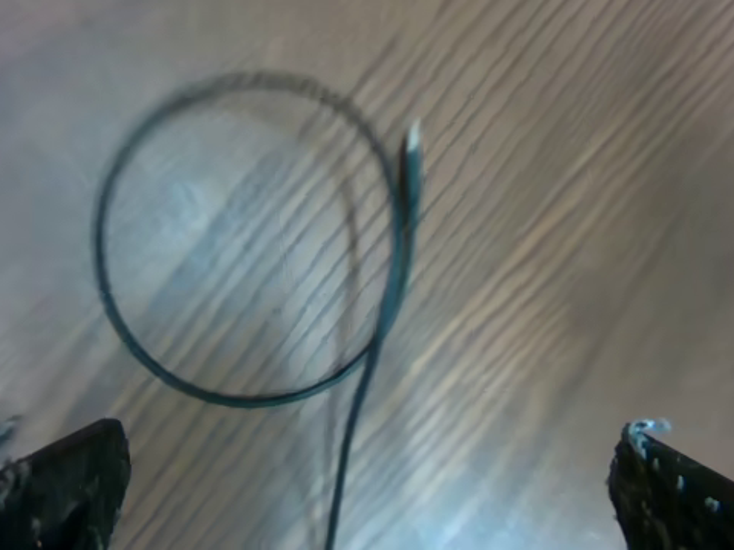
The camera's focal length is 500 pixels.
Measured from the camera, point [146, 237] is 21.6 cm away.
Point [633, 255] is at a depth of 28.7 cm.
The z-distance from the camera to point [58, 362] is 20.3 cm.
In camera coordinates, point [592, 171] has a depth of 28.4 cm.
From where the picture was taken, point [32, 434] is about 19.8 cm away.
The camera sees point [340, 317] at a depth of 23.6 cm.
Judging by eye, point [480, 457] is 25.0 cm from the camera.
From point [58, 362] to point [633, 255] it is 29.8 cm.
